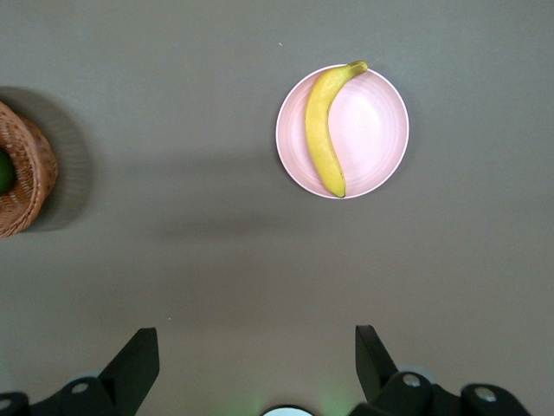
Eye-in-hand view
depth reading for pixel column 164, row 88	52.4 cm
sensor-to-pixel column 528, row 138 distance	49.5 cm
pixel column 503, row 195 distance from viewpoint	52.2 cm
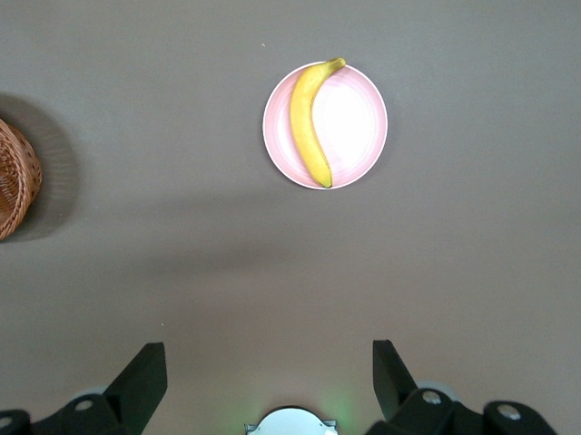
depth reading for pixel column 565, row 166	58.3 cm
sensor-to-pixel column 135, row 229 distance	61.7 cm
pixel column 263, row 315 distance from viewpoint	65.3 cm
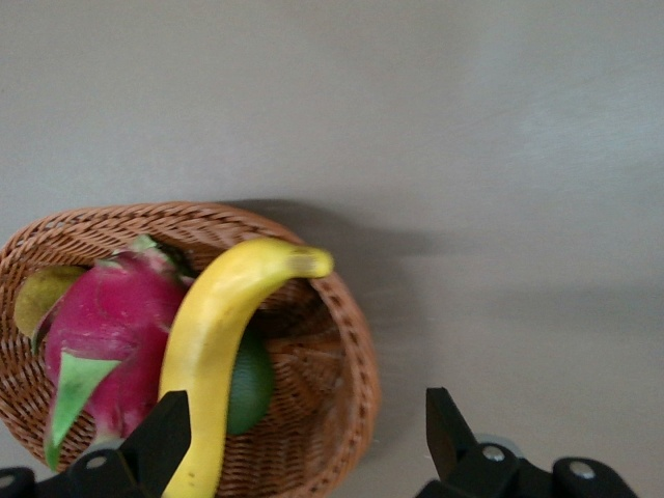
depth reading for pixel column 465, row 134	28.6 cm
sensor-to-pixel column 258, row 126 distance	31.9 cm
pixel column 390, row 415 distance from viewpoint	33.5 cm
